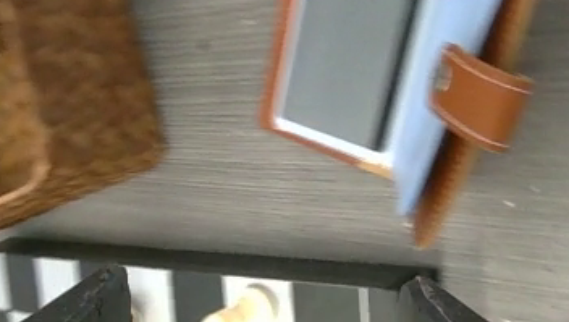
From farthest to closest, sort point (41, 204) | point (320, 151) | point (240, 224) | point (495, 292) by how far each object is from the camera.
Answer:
point (41, 204) > point (240, 224) > point (320, 151) > point (495, 292)

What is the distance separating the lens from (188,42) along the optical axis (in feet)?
1.184

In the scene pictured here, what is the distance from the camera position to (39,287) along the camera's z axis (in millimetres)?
398

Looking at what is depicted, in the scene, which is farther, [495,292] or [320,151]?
[320,151]

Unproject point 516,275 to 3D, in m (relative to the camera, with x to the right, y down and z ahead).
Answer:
(0.092, 0.046, 0.275)

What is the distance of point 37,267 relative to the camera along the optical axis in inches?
15.64

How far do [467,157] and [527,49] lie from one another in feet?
0.238

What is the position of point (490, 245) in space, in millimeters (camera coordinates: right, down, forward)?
(83, 34, 280)

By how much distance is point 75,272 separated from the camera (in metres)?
0.378

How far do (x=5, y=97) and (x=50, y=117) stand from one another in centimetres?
15.6

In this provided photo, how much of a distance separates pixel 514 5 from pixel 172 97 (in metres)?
0.207

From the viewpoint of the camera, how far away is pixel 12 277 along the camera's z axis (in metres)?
0.415

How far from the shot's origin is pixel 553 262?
266mm

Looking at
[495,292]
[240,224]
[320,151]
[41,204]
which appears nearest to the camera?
[495,292]

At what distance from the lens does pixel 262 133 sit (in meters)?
0.340

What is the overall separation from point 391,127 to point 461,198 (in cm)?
4.1

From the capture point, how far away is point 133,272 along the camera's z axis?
0.349 m

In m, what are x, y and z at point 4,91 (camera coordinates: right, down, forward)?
(-0.182, -0.045, 0.455)

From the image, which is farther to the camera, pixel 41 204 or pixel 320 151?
pixel 41 204

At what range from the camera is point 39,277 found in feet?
1.303

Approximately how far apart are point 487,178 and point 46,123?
0.636 ft

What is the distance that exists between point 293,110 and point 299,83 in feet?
0.042
